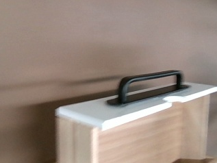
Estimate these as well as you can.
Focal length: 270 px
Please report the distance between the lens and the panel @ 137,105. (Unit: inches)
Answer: 15
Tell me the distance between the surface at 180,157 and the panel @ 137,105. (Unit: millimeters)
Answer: 292
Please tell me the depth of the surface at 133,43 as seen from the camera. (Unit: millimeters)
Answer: 611
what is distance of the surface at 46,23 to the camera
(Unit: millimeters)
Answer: 433
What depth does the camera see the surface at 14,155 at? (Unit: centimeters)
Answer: 42
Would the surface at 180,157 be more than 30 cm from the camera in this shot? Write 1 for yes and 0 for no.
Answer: 1
